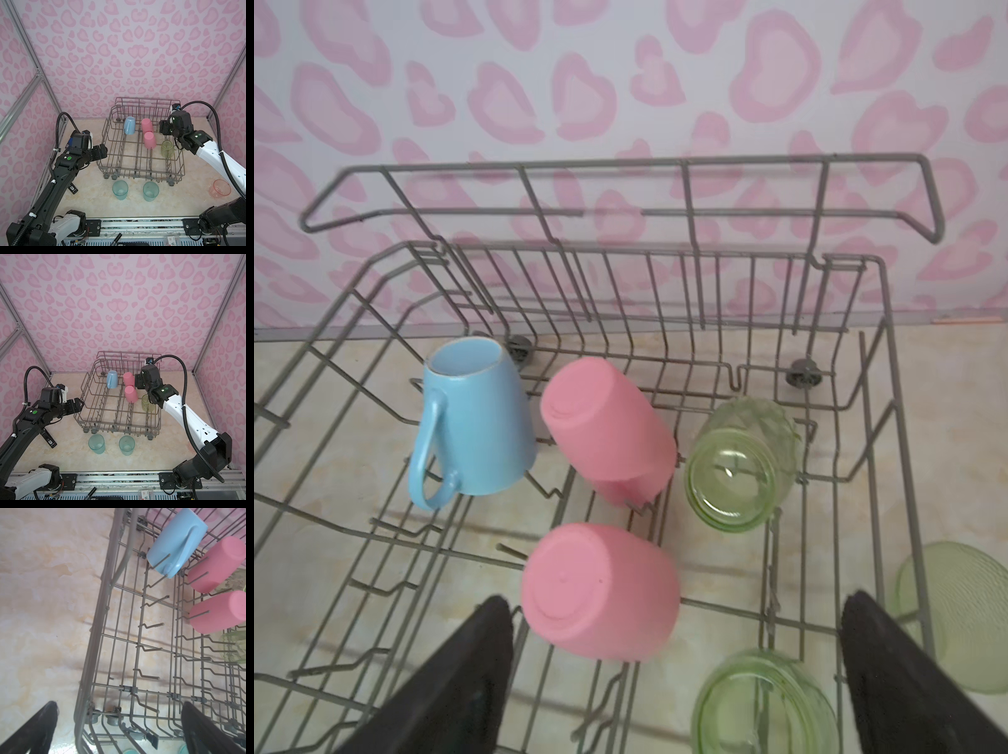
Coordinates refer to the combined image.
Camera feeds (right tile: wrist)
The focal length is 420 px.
measured fingertip distance to the light-blue mug near (476, 424): 272 mm
